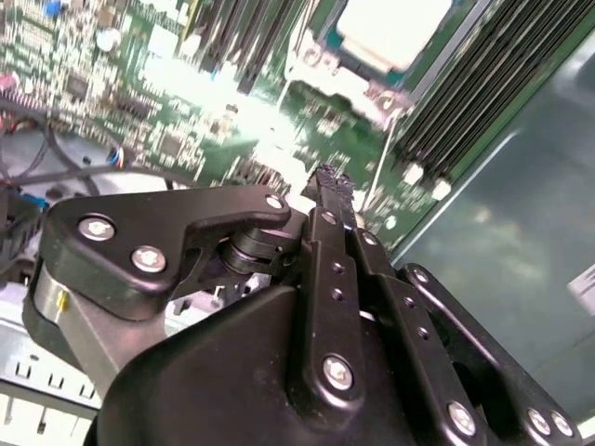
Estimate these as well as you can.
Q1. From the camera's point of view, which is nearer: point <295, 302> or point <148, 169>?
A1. Point <295, 302>.

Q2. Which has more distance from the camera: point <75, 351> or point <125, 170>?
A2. Point <125, 170>.

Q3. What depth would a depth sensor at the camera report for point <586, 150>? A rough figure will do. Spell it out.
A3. Sixteen centimetres.

